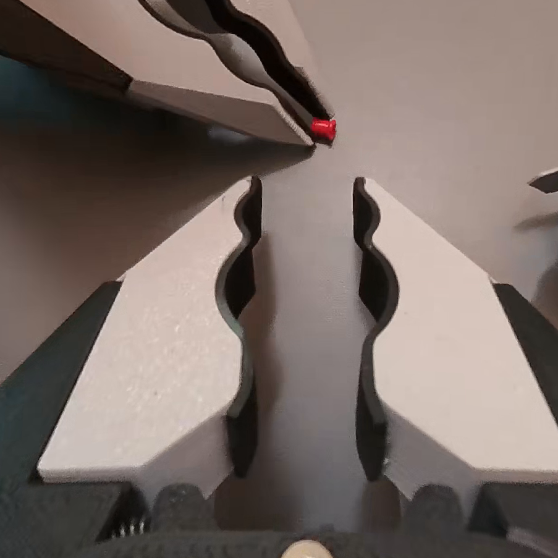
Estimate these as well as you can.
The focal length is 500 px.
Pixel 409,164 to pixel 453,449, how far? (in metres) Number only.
0.120
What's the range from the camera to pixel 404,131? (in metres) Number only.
0.170
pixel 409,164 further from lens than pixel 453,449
yep
